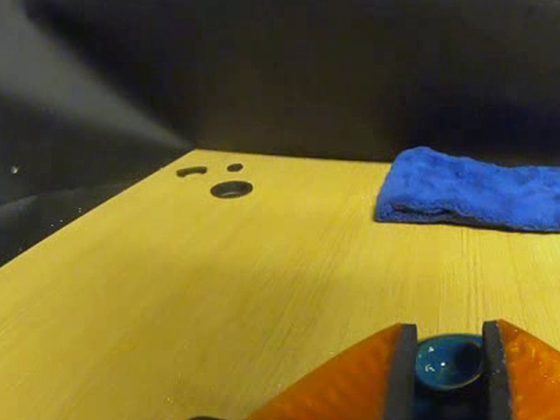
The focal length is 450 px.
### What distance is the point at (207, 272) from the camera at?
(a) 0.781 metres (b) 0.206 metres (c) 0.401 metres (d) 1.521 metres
(c)

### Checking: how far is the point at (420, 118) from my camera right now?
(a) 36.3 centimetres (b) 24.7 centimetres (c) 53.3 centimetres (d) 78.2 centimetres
(c)

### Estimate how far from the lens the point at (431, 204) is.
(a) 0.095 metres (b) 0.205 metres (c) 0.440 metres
(c)

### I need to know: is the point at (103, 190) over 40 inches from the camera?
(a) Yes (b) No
(b)

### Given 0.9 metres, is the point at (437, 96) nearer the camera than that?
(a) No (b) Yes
(b)

